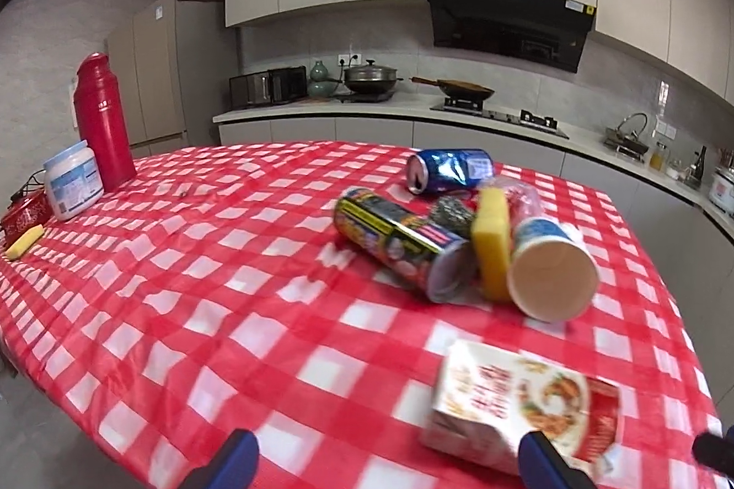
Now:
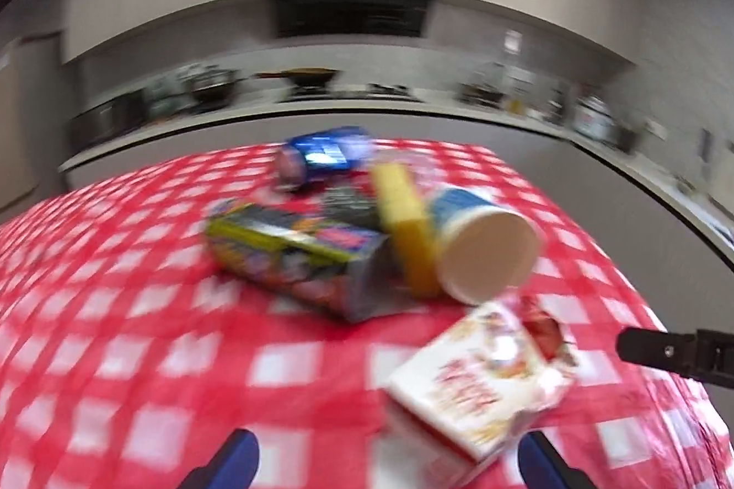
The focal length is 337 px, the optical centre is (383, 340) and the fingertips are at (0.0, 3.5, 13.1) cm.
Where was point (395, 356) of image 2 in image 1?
[453, 334]
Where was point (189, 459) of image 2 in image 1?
[273, 357]
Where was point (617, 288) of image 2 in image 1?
[674, 343]
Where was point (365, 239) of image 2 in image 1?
[452, 240]
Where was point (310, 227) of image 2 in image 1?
[416, 222]
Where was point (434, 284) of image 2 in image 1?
[504, 291]
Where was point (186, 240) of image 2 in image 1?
[321, 211]
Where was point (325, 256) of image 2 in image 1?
[416, 244]
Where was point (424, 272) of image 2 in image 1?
[498, 279]
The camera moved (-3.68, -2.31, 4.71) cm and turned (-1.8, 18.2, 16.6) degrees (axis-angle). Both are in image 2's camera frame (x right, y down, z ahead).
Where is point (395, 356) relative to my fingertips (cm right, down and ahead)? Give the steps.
Same point in image 1: (453, 334)
Lens distortion: small
Corrected for the turn = (453, 334) rotated by (1.8, -18.2, -16.6) degrees = (340, 319)
Shift in x = 340 - 395 = -55 px
Pixels from centre = 340 - 383 = -43 px
Depth = (focal length * move right - pixels from centre * move ahead) / shift = (337 * (-3.68) - (-43) * 4.71) / (-55) = (-1240.16 - (-202.53)) / (-55) = -1037.63 / (-55) = 18.9 cm
Right of the camera = (x - centre x) * depth / focal length = (395 - 383) * 18.9 / 337 = 0.7 cm
Down from the camera = (y - centre y) * depth / focal length = (356 - 340) * 18.9 / 337 = 0.9 cm
From the fingertips = (right, down, depth) - fingertips = (0.7, 0.9, 18.9) - (0.0, 3.5, 13.1) = (0.7, -2.6, 5.8) cm
Between the fingers? no
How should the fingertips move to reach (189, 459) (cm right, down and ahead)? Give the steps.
Same point in image 1: (273, 357)
Lens distortion: too large to triangulate
Estimated depth ~ 13.3 cm
Right of the camera ~ -9.1 cm
Down from the camera ~ 5.6 cm
From the fingertips = (right, down, depth) - fingertips = (-9.1, 5.6, 13.3) - (0.0, 3.5, 13.1) = (-9.1, 2.1, 0.2) cm
Between the fingers? no
